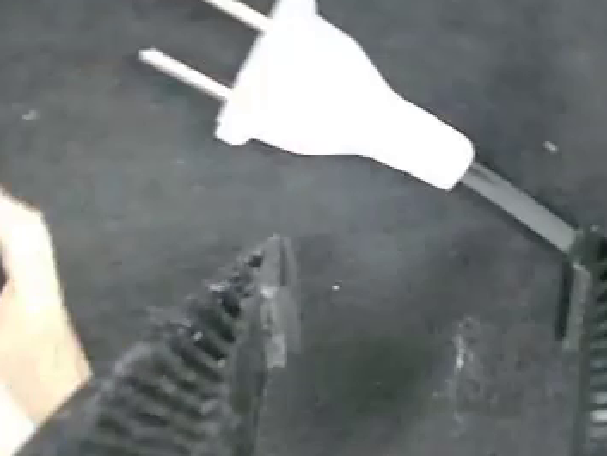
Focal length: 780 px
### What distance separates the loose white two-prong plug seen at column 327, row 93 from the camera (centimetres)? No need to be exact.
approximately 13 centimetres

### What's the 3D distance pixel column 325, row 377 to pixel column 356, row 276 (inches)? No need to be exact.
approximately 1 inch

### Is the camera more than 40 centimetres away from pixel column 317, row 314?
no

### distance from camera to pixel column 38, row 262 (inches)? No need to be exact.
approximately 6 inches

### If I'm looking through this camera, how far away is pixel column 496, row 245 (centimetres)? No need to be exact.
approximately 14 centimetres

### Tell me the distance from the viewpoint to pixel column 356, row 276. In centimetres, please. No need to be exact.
approximately 15 centimetres

